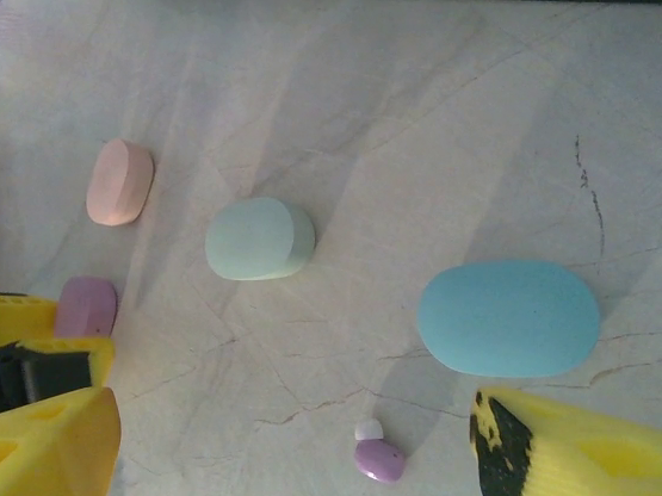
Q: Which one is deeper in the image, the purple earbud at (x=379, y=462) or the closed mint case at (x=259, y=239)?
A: The closed mint case
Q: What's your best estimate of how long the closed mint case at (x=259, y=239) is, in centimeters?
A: 6.0 centimeters
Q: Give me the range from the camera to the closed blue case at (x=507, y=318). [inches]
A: 6.3 inches
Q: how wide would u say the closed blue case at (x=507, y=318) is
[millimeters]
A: 40 millimeters
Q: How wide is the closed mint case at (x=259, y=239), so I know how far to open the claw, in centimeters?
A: 4.1 centimeters
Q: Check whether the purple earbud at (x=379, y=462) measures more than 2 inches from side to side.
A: No
